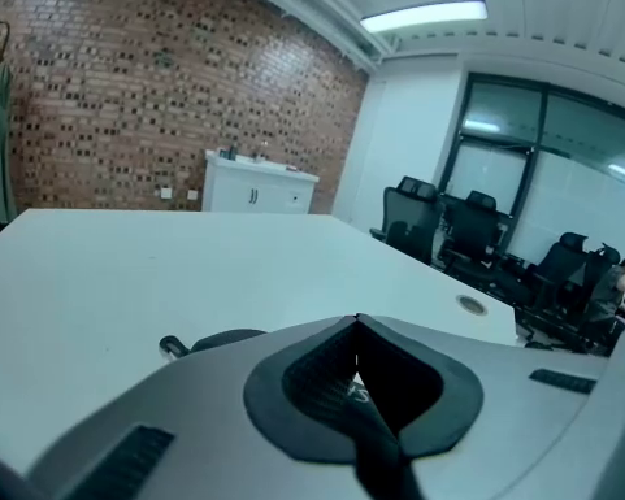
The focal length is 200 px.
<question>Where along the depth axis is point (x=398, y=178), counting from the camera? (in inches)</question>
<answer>Approx. 83 in.</answer>
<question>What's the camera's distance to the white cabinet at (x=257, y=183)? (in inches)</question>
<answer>Approx. 64 in.</answer>
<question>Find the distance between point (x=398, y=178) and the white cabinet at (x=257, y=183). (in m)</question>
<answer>Approx. 1.60 m.</answer>
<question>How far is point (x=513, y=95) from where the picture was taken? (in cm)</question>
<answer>Approx. 104 cm.</answer>
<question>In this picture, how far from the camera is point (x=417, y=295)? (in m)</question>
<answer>Approx. 0.32 m.</answer>
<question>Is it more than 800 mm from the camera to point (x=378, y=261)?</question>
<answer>No.</answer>
